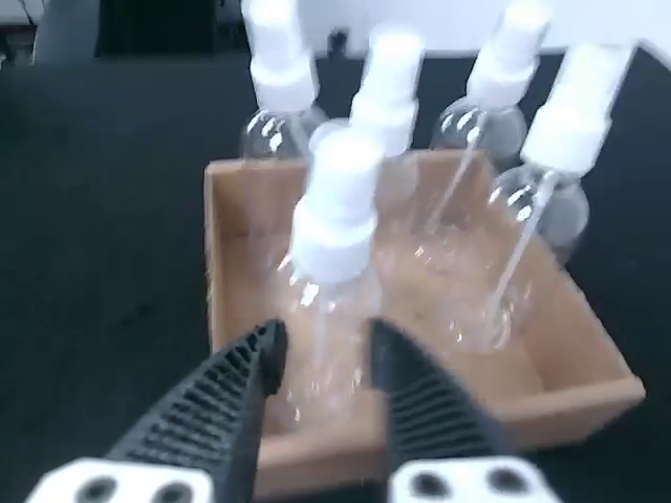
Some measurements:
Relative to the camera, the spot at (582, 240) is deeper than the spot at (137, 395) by 7.3 cm.
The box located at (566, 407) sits 17.4 cm from the camera.
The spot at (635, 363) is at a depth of 23.5 cm.
